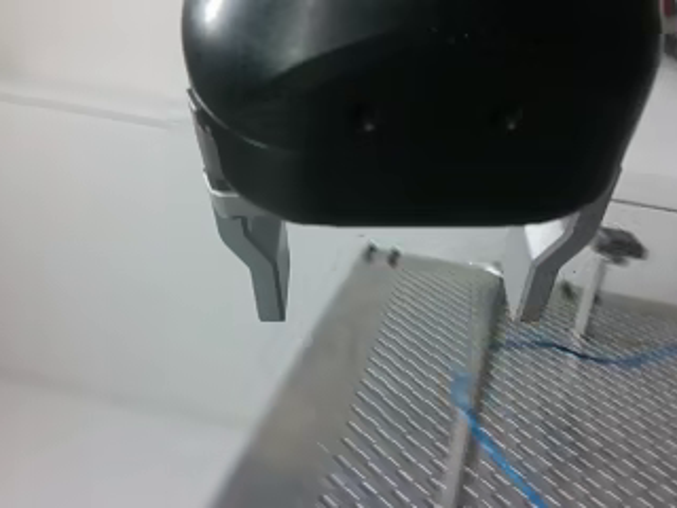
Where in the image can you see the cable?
(489,445)

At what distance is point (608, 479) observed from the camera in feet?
1.393

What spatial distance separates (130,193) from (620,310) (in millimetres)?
1036

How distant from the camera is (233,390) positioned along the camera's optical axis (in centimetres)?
149.5

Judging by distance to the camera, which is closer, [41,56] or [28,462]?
[28,462]

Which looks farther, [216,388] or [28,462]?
[216,388]

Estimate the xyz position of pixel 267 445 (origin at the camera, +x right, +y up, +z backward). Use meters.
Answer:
(-0.046, -0.124, -0.414)

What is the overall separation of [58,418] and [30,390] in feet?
0.470

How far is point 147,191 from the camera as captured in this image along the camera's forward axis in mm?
1385

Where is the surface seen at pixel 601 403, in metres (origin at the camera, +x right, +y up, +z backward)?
(0.215, -0.122, -0.520)

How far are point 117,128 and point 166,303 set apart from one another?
394 mm

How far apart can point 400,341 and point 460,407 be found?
0.109 metres

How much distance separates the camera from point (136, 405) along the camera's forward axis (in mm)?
1566

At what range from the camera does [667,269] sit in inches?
47.12

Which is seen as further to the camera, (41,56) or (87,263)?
(41,56)

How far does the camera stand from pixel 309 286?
1372mm

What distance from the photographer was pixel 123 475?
1343 mm

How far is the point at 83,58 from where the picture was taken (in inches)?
63.39
